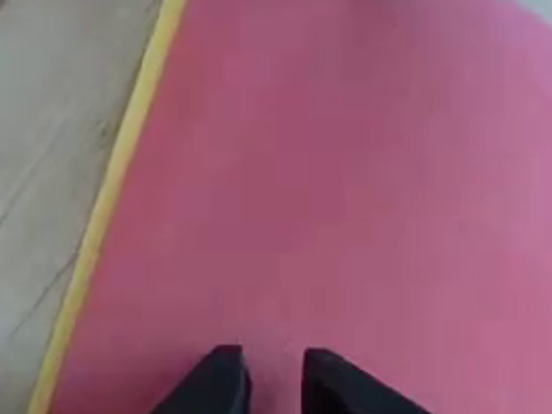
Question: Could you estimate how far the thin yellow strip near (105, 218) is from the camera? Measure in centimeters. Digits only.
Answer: 10

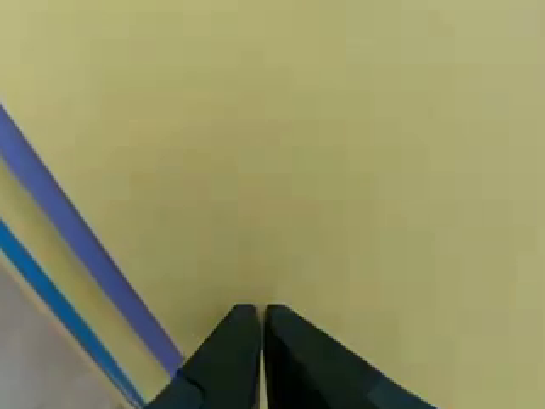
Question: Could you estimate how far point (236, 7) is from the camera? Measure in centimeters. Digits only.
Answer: 12

